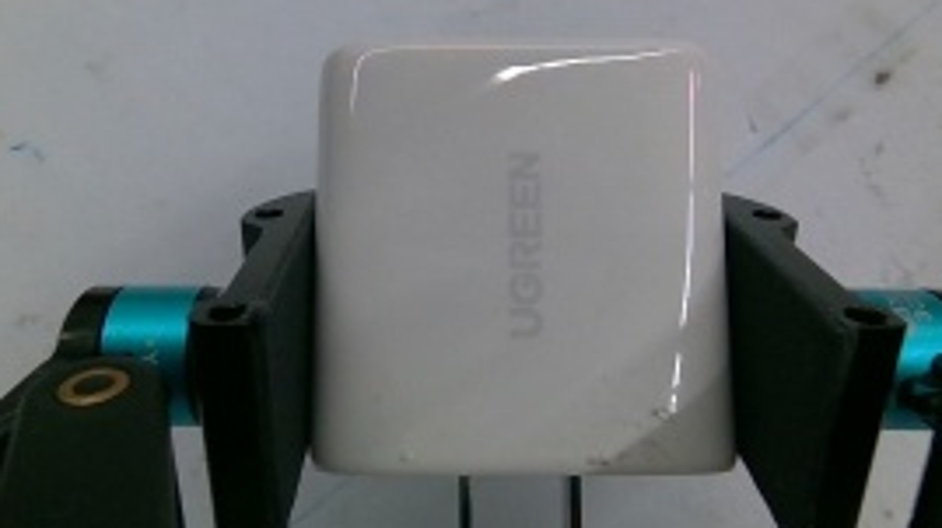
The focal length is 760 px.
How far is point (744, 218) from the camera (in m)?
0.096
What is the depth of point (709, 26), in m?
0.159
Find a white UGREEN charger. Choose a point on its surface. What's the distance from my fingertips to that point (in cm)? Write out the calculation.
Where the fingertips would meet: pixel (506, 291), depth ~ 11.4 cm
White UGREEN charger: pixel (527, 337), depth ~ 8.9 cm
Ahead = object depth - fingertip depth = 8.9 - 11.4 = -2.5 cm
Right of the fingertips ~ 0.0 cm
Down from the fingertips ~ 0.4 cm
Total distance = sqrt(ahead**2 + right**2 + down**2) = sqrt((-2.5)**2 + 0.0**2 + 0.4**2) = 2.5 cm
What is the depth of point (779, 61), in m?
0.157
